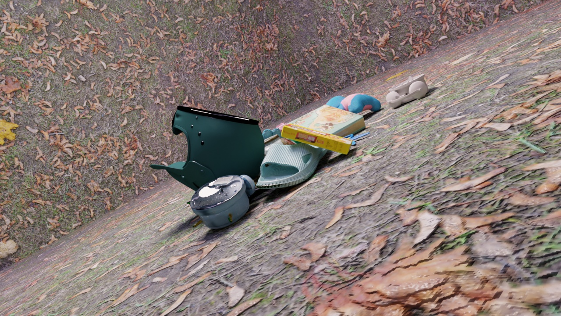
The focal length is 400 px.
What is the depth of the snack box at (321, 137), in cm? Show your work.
Opposite edges: (282, 128), (350, 147)
Actual size ≈ 15.8 cm
Apparent size = sqrt((350 - 282)^2 + (147 - 128)^2) = 71 px
Distance = focal length * actual size / apparent size = 400 * 15.8 / 71 = 89.0 cm
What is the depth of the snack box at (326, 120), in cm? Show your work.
Opposite edges: (288, 122), (365, 127)
Actual size ≈ 21.9 cm
Apparent size = sqrt((365 - 288)^2 + (127 - 122)^2) = 77 px
Distance = focal length * actual size / apparent size = 400 * 21.9 / 77 = 113.8 cm
